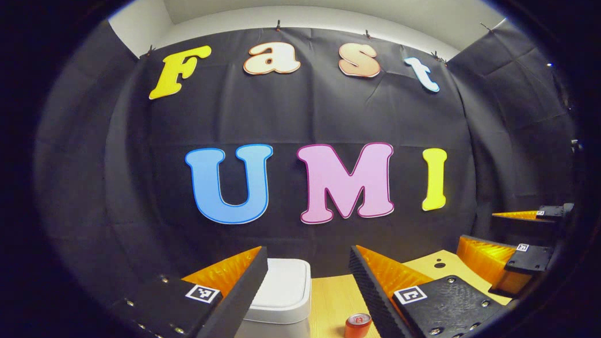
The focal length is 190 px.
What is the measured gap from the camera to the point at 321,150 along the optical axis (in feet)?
2.070

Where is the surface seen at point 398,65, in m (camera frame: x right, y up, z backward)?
(0.465, 0.573, -0.658)

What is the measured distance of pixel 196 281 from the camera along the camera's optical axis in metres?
0.078

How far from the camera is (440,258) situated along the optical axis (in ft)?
1.883

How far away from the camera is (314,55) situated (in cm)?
65.5

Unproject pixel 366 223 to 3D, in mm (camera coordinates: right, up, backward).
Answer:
(244, -234, -629)

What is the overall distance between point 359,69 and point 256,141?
554 mm

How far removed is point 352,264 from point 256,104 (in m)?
0.655

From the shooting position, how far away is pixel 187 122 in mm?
615

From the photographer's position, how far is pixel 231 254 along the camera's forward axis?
625 millimetres

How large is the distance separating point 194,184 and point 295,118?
46.3 cm

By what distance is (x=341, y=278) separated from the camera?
24.90 inches

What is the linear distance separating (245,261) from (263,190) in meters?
0.509

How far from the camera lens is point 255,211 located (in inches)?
24.37

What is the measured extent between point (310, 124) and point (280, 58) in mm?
370

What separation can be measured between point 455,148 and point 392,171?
39.9cm

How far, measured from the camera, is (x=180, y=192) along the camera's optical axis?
0.608 meters

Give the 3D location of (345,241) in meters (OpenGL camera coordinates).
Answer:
(0.170, -0.310, -0.630)
